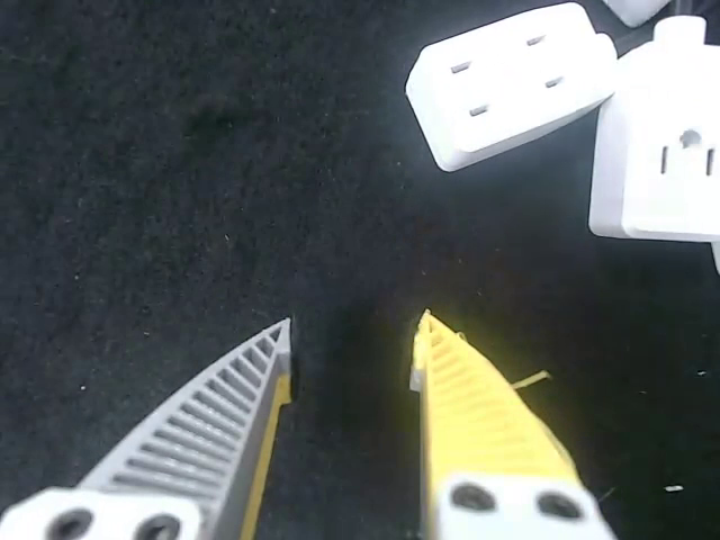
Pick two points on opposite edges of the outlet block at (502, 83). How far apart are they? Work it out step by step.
Physical size ≈ 5.2 cm
Edges: (417, 118), (610, 40)
Size in the image = √((610 - 417)² + (118 - 40)²) = 208 px
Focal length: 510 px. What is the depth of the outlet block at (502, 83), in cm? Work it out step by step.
Depth = focal length · physical size / size in the image = 510 · 5.2 / 208 = 12.8 cm
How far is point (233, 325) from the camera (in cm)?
14.3
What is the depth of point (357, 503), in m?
0.140
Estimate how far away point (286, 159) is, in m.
0.146
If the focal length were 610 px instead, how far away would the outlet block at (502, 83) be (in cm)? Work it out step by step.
Depth = focal length · physical size / size in the image = 610 · 5.2 / 208 = 15.2 cm
